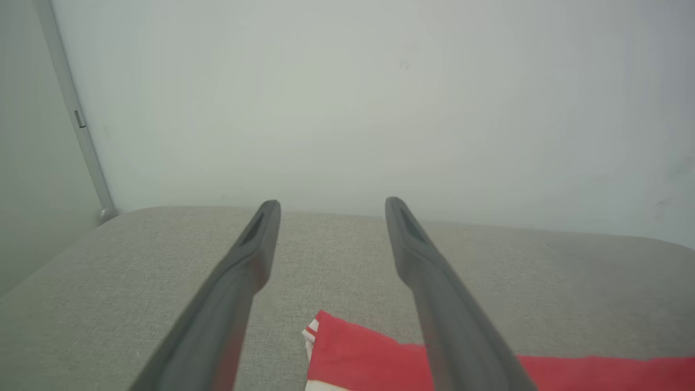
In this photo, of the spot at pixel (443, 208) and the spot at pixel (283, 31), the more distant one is the spot at pixel (443, 208).
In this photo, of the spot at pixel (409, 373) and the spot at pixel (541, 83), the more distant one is the spot at pixel (541, 83).
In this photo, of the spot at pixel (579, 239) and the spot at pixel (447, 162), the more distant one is the spot at pixel (447, 162).
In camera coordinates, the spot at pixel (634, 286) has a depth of 13.5 in.
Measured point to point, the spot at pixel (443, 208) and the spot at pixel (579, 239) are 10.4 in apart.
